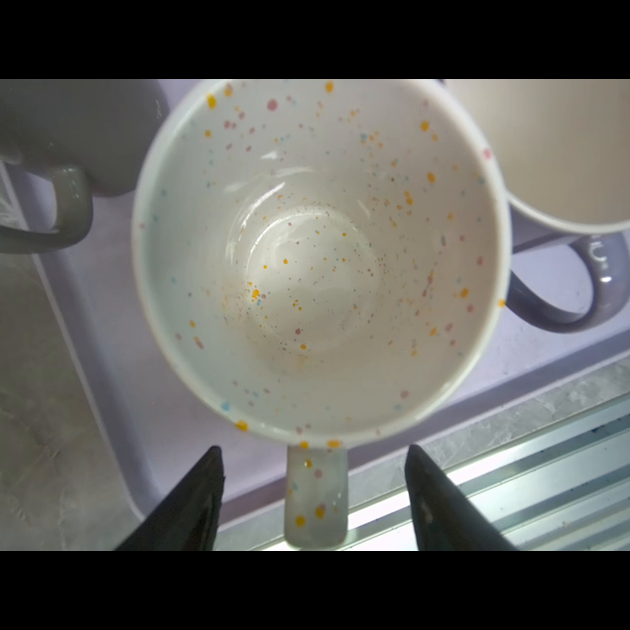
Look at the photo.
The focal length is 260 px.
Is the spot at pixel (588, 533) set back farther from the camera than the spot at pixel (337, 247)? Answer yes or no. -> Yes.
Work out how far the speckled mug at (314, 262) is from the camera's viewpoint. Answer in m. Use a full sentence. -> Looking through the camera, the speckled mug at (314, 262) is about 0.137 m away.
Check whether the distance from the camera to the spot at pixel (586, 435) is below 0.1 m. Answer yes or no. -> No.
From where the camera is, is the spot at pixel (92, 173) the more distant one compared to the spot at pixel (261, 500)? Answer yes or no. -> No.
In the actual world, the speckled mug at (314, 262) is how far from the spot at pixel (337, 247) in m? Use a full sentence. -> The distance separating the speckled mug at (314, 262) and the spot at pixel (337, 247) is roughly 0.014 m.
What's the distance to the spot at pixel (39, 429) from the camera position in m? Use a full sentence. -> The range from the camera to the spot at pixel (39, 429) is 0.153 m.
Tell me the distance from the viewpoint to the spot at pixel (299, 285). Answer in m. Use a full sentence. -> The distance from the camera to the spot at pixel (299, 285) is 0.137 m.
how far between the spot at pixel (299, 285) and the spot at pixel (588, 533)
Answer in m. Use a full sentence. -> The Euclidean distance from the spot at pixel (299, 285) to the spot at pixel (588, 533) measures 0.239 m.
